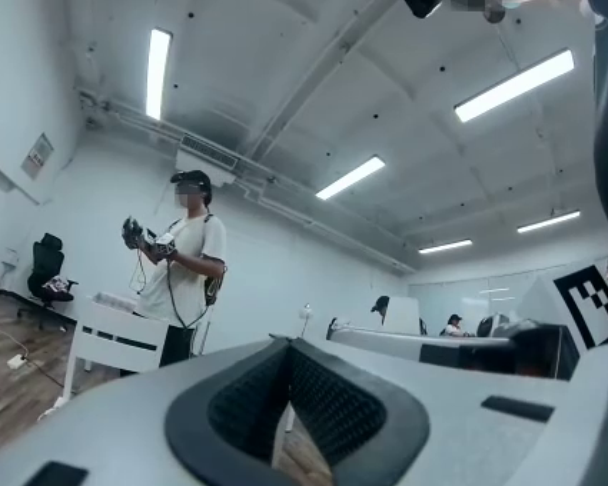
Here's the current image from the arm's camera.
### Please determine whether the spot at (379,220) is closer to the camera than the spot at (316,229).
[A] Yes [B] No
B

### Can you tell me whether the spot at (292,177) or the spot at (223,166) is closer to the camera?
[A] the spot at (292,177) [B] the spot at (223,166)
B

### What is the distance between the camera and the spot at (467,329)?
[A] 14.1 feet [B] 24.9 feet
A

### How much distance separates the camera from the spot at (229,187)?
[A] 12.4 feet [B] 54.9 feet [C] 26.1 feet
A

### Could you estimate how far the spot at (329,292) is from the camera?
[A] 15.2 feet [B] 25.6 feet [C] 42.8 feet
A

